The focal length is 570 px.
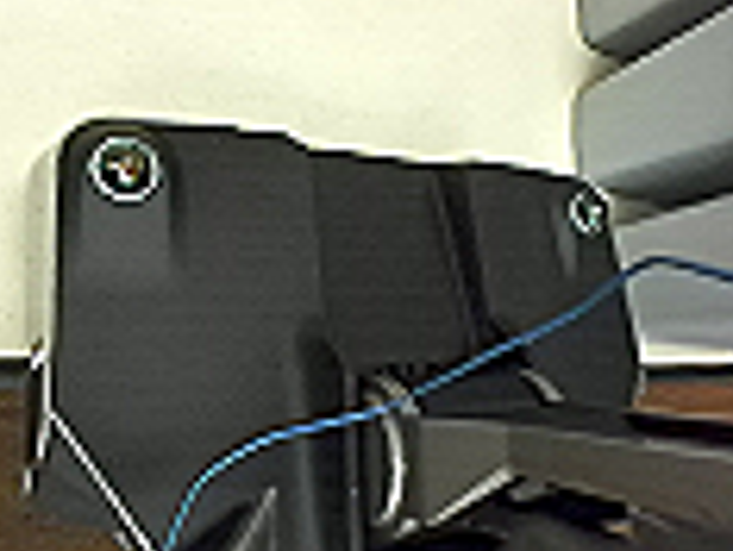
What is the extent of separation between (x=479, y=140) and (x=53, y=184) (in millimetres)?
770

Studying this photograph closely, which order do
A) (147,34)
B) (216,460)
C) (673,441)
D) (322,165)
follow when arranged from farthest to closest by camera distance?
(147,34) → (322,165) → (216,460) → (673,441)

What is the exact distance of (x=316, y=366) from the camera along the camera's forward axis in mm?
482

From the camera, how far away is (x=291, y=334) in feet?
1.625

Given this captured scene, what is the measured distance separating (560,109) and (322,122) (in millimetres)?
528

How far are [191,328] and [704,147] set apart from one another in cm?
81.5

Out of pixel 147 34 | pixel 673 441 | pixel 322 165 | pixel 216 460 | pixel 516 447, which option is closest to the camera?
pixel 673 441

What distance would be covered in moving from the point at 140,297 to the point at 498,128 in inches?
31.35

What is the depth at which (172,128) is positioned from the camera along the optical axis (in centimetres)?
49.8

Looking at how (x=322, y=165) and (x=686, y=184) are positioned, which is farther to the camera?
(x=686, y=184)

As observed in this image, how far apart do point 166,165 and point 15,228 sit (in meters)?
0.313

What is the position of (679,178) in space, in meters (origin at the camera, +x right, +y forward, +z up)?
(0.533, 0.985, 0.166)

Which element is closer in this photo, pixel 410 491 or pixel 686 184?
pixel 410 491

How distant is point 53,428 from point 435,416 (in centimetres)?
27.7

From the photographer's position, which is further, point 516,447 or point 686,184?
point 686,184

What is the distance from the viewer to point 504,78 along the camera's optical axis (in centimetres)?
107.5

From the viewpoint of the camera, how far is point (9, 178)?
67.7 cm

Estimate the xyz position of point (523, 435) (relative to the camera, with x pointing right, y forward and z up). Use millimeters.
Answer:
(96, 354, -99)

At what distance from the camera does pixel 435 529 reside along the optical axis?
0.482 m

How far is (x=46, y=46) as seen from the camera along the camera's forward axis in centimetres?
71.5

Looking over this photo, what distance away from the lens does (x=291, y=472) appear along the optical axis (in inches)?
18.10

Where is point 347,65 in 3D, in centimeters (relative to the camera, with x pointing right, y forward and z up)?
(-3.2, 93.5, 34.6)

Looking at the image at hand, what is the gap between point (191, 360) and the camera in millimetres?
458
